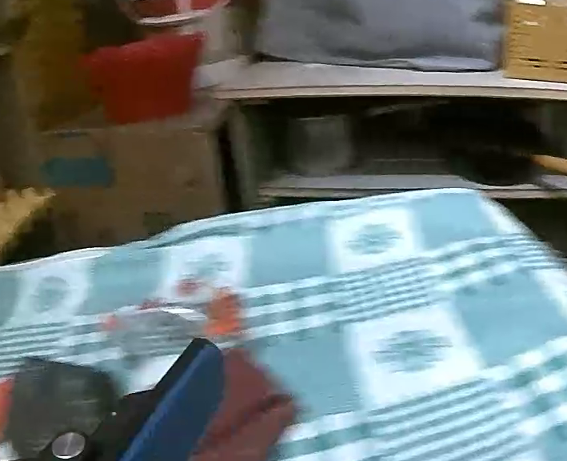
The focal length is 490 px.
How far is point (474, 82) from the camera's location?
2.358ft

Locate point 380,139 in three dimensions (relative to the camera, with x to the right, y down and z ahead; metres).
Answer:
(0.205, -0.195, 1.035)

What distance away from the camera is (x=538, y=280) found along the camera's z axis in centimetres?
35.8

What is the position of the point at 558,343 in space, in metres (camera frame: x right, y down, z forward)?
(0.184, 0.082, 0.295)

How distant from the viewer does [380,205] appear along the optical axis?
499 mm

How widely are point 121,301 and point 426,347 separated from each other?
265mm

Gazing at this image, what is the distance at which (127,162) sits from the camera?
0.783 metres

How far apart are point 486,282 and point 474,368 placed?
98mm

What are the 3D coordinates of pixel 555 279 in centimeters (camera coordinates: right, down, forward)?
(21.7, 4.3, 35.5)

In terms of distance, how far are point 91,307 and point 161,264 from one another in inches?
3.15

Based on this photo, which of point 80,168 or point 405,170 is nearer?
point 80,168

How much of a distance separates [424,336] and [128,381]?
218 mm

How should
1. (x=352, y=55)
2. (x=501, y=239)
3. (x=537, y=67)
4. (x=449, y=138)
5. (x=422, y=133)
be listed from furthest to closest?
1. (x=422, y=133)
2. (x=449, y=138)
3. (x=352, y=55)
4. (x=537, y=67)
5. (x=501, y=239)

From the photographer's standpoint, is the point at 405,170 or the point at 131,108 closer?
the point at 131,108

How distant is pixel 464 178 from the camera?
85.9 centimetres

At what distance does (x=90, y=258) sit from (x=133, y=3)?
0.700 m

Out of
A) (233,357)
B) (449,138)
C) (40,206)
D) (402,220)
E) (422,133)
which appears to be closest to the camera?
(233,357)

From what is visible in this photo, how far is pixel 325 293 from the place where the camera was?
1.320 ft

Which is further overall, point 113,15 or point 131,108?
point 113,15

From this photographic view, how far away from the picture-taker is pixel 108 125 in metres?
0.800

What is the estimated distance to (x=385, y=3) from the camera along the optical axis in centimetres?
77.5

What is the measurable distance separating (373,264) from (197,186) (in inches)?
15.74

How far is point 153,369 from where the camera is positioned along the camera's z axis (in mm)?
346
